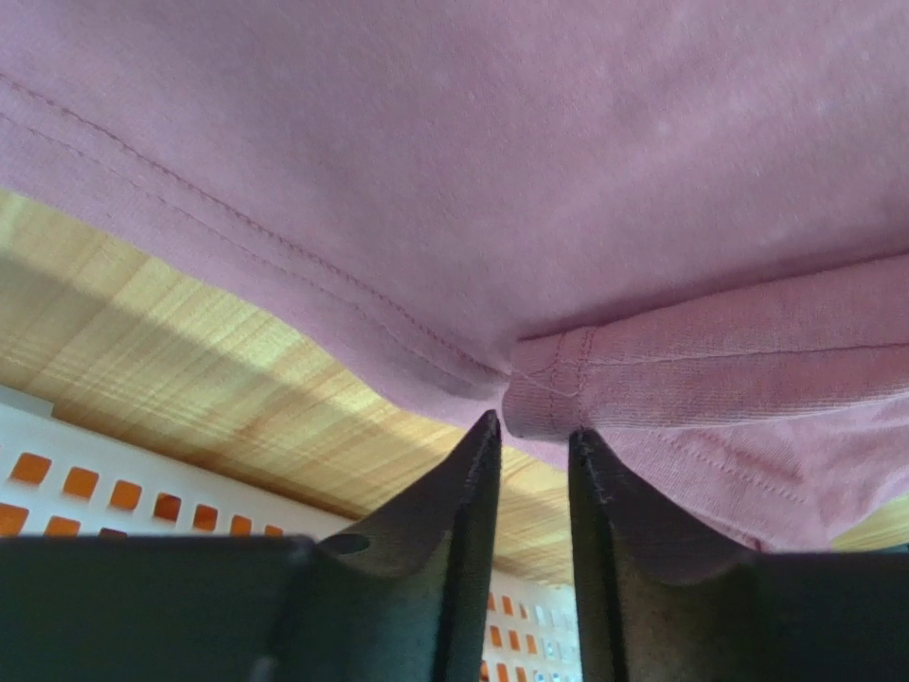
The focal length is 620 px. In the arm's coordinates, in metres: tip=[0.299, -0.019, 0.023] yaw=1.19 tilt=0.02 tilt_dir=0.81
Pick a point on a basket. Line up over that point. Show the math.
Basket: pixel (8, 470)
Where the gripper would land: (533, 423)
Gap right in the image ~ -0.120 m
Gap up in the image ~ 0.003 m
Image right, in the arm's axes = (cos(yaw), sin(yaw)) = (cos(1.19), sin(1.19)) = (0.372, 0.928)
Image up, in the arm's axes = (-sin(yaw), cos(yaw)) = (-0.928, 0.372)
Move = gap right * image right + gap up * image up = -0.120 * (0.372, 0.928) + 0.003 * (-0.928, 0.372) = (-0.047, -0.110) m
New position = tip + move = (0.299, -0.019) + (-0.047, -0.110) = (0.252, -0.129) m
Distance to move = sqrt((-0.047)**2 + (-0.110)**2) = 0.120 m
Lined up already (within 0.02 m)? 0.120 >= 0.02, so no
